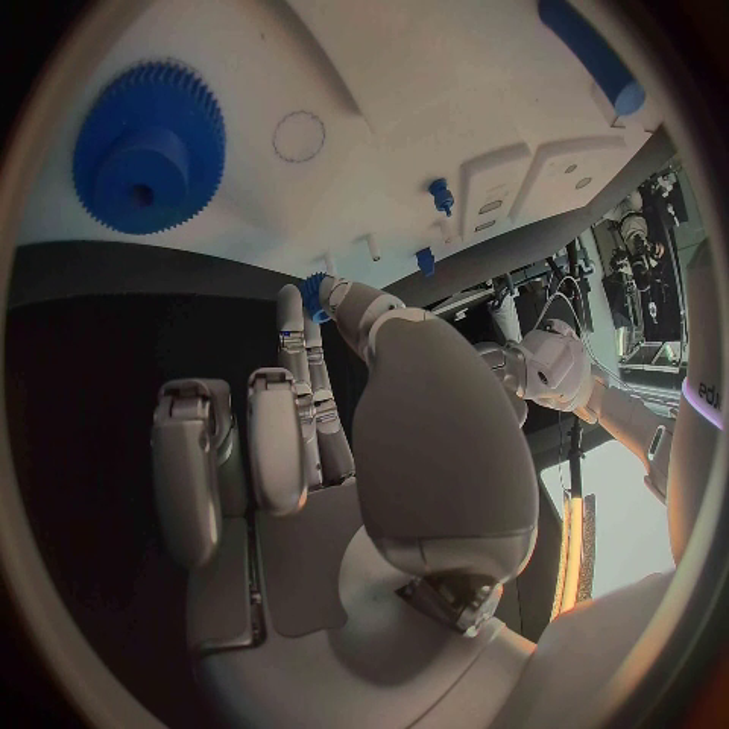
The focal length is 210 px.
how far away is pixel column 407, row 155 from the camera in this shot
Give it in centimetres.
9.4 cm

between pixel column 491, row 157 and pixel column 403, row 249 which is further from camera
pixel column 403, row 249

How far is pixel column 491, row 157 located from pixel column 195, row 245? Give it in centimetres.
20.1 cm

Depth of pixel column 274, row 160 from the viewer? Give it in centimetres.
7.4 cm

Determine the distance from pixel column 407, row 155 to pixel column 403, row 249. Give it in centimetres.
12.1 cm

